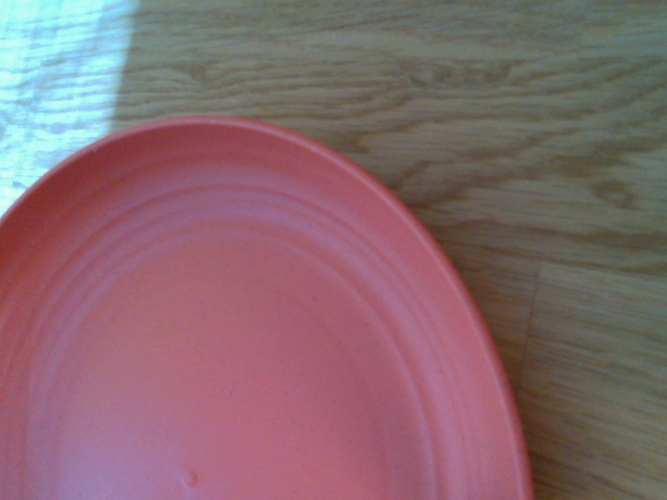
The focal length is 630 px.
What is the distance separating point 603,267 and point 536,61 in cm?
5.2

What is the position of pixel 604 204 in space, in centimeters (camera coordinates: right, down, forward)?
(6.1, -0.9, 14.4)

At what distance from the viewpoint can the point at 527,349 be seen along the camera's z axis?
0.486 ft

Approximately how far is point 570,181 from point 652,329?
0.122ft

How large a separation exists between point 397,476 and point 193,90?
12.9 centimetres

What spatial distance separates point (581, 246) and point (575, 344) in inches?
0.88

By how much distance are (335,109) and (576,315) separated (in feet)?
0.274

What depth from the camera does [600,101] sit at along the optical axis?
147mm

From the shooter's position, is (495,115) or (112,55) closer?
(495,115)

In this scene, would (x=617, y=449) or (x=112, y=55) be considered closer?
(x=617, y=449)

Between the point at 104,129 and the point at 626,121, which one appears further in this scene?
the point at 104,129

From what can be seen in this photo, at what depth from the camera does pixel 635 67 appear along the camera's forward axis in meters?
0.145

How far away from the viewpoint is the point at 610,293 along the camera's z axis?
142 millimetres

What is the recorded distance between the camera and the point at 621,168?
5.65 inches

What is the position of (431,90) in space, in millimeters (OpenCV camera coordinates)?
(25, -40, 165)

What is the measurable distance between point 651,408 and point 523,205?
0.052m

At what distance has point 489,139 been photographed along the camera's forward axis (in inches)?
6.19

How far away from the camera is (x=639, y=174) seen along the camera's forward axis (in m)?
0.142

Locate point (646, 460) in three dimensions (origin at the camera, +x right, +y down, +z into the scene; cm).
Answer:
(6.6, 4.6, 13.5)

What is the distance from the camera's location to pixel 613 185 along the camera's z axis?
144mm

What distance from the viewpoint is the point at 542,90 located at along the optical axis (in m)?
0.153
